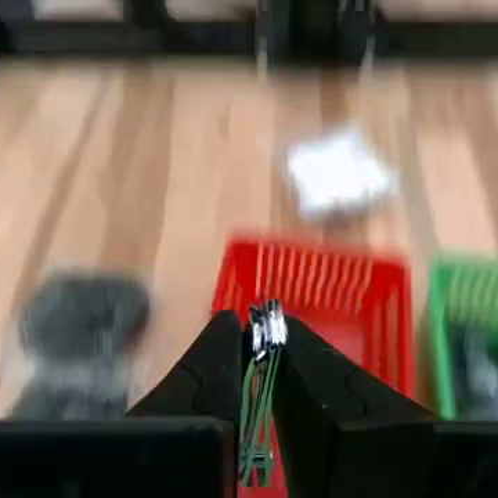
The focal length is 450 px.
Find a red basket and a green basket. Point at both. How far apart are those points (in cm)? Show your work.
Red basket: pixel (342, 288), depth: about 30.3 cm
Green basket: pixel (486, 292), depth: about 28.0 cm
Offset in the image plane: about 8.4 cm
Depth offset = 30.3 - 28.0 = 2.3 cm
Distance = sqrt(offset in the image plane^2 + depth offset^2) = sqrt(8.4^2 + 2.3^2) = 8.7 cm
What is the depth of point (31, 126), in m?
0.459
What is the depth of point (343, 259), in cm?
28.6
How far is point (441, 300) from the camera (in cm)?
29.0
